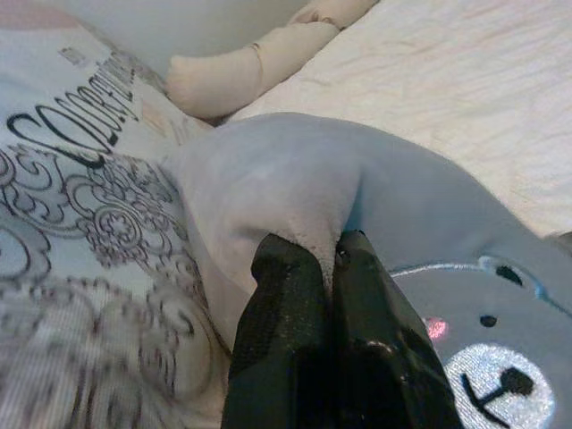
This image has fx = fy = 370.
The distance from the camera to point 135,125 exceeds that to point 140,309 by 284 mm.
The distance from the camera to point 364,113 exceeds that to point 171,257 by 433 mm.
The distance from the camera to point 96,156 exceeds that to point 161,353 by 116 mm.
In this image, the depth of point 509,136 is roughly 423 mm.
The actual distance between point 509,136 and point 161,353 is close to 436 mm.
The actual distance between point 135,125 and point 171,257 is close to 294 mm.
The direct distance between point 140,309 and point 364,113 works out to 576 mm.
